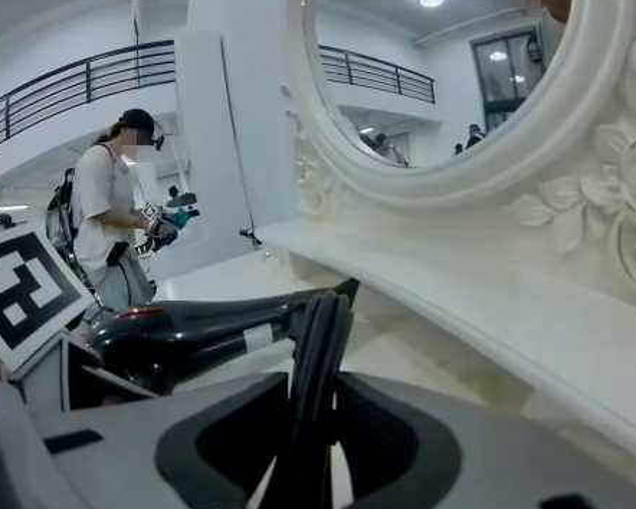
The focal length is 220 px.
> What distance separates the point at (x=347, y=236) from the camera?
35.6 centimeters
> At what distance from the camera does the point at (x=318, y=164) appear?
41.4 centimeters
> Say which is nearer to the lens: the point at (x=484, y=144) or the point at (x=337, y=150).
the point at (x=484, y=144)
